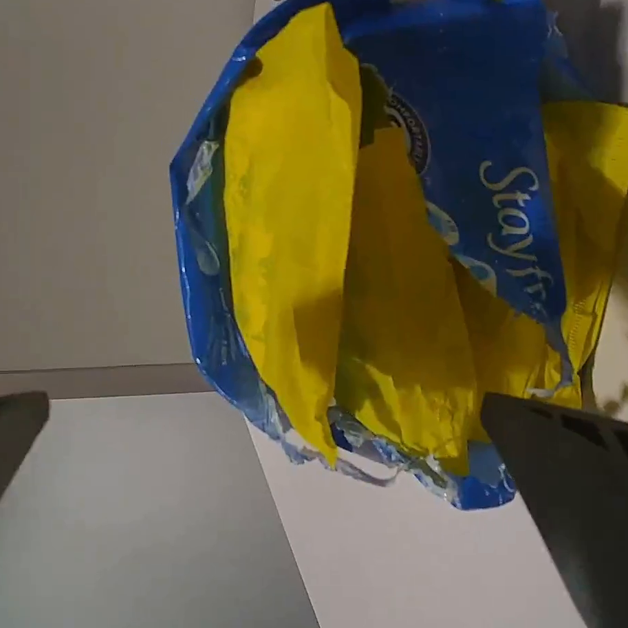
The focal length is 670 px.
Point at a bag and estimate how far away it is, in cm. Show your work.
Location: (457, 72)
Endpoints: (170, 162), (612, 279)
Span in the image = √((612 - 170)² + (279 - 162)²) = 457 px
Actual span ≈ 12.7 cm
Distance from the camera = focal length × actual span / span in the image = 670 × 12.7 / 457 = 18.6 cm
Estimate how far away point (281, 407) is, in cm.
15.4
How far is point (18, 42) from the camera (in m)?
0.682
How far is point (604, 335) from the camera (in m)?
0.186
